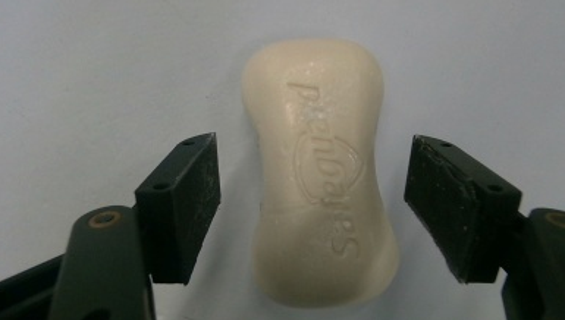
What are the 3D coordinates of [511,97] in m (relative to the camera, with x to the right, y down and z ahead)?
(0.102, -0.028, 0.138)

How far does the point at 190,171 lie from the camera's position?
83mm

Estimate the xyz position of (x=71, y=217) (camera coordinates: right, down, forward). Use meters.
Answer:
(-0.084, 0.023, 0.129)

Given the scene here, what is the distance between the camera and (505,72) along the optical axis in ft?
0.456

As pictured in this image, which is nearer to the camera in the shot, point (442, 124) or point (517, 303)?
point (517, 303)

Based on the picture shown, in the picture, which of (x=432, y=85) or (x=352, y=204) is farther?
(x=432, y=85)

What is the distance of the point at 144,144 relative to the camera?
0.132m

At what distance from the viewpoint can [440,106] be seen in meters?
0.137

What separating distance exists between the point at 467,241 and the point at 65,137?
0.483ft

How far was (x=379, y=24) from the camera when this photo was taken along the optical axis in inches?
5.50

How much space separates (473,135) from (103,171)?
15.7cm

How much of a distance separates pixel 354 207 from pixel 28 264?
0.419 ft

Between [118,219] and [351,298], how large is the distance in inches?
2.84

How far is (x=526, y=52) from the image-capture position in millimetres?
140

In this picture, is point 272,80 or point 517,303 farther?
point 272,80

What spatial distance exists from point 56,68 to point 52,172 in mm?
43

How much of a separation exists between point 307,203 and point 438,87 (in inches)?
3.31

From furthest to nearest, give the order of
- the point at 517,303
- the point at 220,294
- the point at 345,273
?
the point at 220,294 > the point at 345,273 > the point at 517,303

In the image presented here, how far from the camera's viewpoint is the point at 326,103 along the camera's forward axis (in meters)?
0.103

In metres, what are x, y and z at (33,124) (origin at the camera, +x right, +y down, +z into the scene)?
(-0.101, -0.015, 0.132)

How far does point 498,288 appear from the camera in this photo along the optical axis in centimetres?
12.9

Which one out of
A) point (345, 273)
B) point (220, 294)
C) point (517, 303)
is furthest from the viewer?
point (220, 294)

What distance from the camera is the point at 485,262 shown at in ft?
0.241
